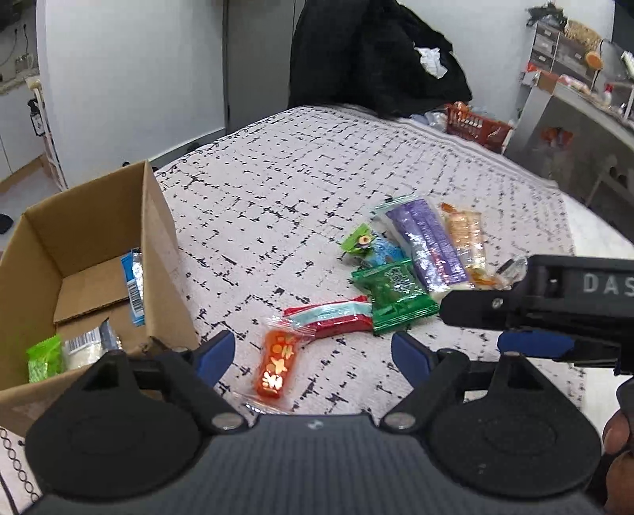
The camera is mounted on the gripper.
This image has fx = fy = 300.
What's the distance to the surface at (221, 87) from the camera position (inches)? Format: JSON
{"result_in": 52.5}
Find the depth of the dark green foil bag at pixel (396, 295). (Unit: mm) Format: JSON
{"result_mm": 214}
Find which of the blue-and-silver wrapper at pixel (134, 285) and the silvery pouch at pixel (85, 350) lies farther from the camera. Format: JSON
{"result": "blue-and-silver wrapper"}
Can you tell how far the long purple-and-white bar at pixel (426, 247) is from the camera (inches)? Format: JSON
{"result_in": 9.4}
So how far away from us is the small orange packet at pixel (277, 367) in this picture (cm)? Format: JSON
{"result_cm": 17.8}
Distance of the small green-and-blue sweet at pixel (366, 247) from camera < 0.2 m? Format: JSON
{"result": false}
